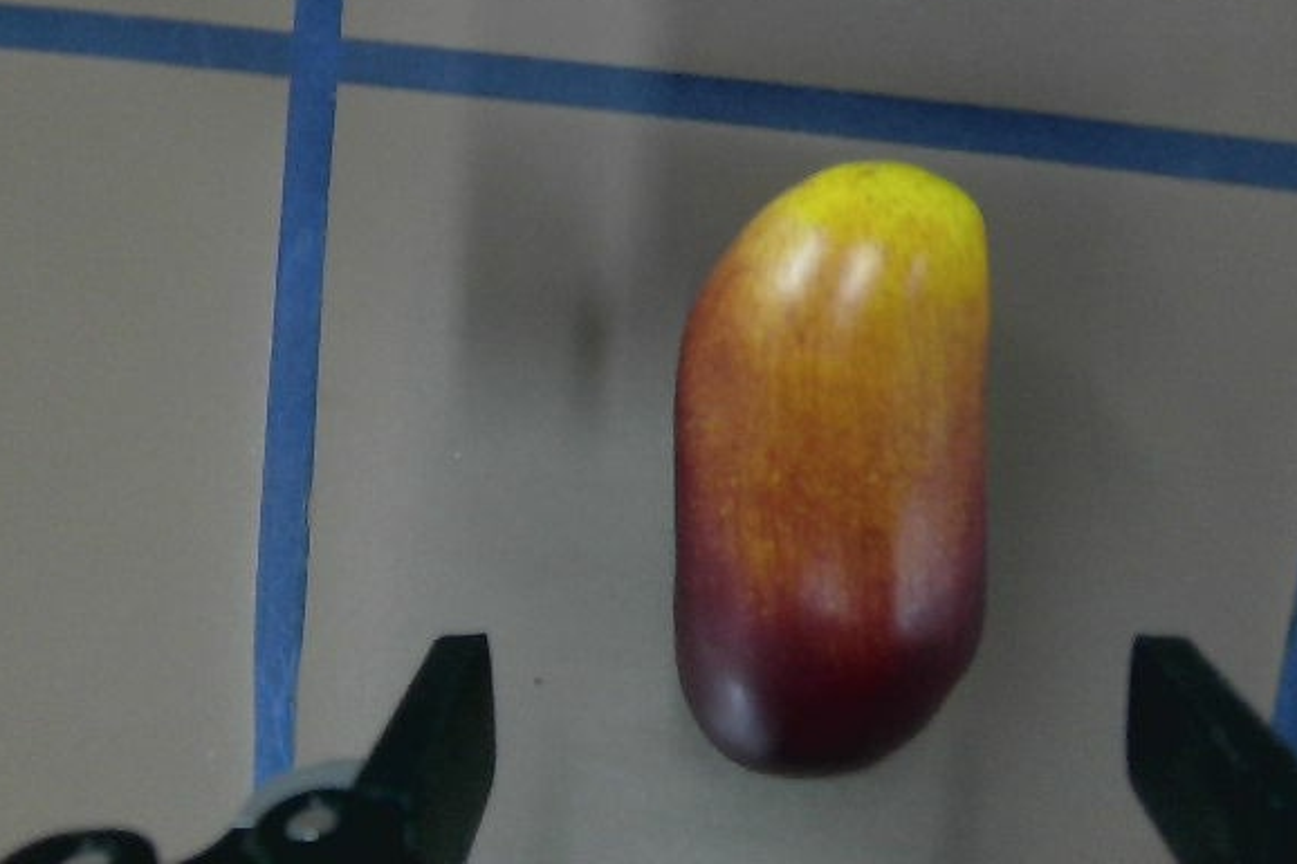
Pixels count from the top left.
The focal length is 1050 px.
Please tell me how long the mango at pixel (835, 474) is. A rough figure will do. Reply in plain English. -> I make the mango at pixel (835, 474) about 0.11 m.
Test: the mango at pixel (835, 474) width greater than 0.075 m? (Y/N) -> N.
